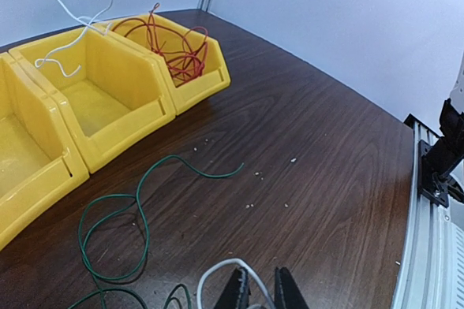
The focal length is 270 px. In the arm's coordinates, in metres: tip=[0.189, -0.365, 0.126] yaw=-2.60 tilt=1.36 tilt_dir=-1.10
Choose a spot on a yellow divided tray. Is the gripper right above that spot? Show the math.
Yellow divided tray: at (116, 101)
Spot straight below the gripper: below the picture
Offset right in the picture ≈ -0.164 m
Offset up in the picture ≈ 0.233 m
Picture right, in the arm's axes = (cos(yaw), sin(yaw)) = (cos(-2.60), sin(-2.60)) = (-0.857, -0.516)
Picture up, in the arm's axes = (-sin(yaw), cos(yaw)) = (0.516, -0.857)
Move = offset right × picture right + offset up × picture up = -0.164 × (-0.857, -0.516) + 0.233 × (0.516, -0.857) = (0.261, -0.115) m
New position = tip + move = (0.189, -0.365) + (0.261, -0.115) = (0.450, -0.480) m
Length of the move = √(0.261² + (-0.115)²) = 0.285 m
Lined up (within 0.02 m)? 0.285 ≥ 0.02, so no
